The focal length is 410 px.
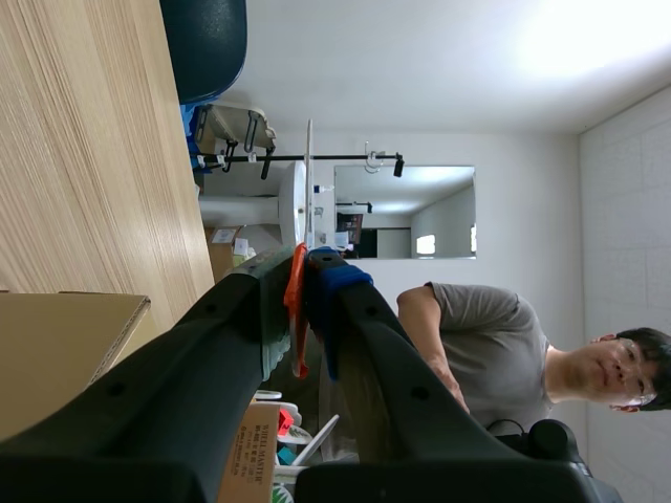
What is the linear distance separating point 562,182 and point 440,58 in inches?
50.62

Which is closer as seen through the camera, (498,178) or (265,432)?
(265,432)

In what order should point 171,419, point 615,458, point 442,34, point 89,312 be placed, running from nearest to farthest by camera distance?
point 171,419, point 89,312, point 442,34, point 615,458

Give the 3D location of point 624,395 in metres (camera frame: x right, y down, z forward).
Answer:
(0.581, 0.302, 0.830)

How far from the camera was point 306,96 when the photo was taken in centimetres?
199.4

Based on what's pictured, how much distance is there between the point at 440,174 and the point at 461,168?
129mm

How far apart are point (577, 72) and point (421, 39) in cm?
75.1

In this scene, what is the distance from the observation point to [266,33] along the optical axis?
58.31 inches

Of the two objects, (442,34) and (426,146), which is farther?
(426,146)

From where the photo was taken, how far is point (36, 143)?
244 millimetres

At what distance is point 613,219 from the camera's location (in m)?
2.185

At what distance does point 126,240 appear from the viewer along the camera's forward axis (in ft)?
1.151

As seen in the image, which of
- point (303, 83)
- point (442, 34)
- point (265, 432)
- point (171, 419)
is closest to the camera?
point (171, 419)

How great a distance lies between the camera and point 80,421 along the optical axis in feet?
0.183

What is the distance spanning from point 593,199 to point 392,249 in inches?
47.57

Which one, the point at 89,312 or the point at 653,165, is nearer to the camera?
the point at 89,312

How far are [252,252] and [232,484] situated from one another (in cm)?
158.5

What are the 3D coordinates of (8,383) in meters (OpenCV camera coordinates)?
(-0.108, 0.044, 0.131)

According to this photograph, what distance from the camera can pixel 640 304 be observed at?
2.014m

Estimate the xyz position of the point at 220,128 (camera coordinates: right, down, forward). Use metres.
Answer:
(-0.620, -0.618, 2.091)

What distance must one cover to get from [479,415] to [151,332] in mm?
927

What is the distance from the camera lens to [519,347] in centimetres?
91.7

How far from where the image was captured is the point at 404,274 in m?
2.494
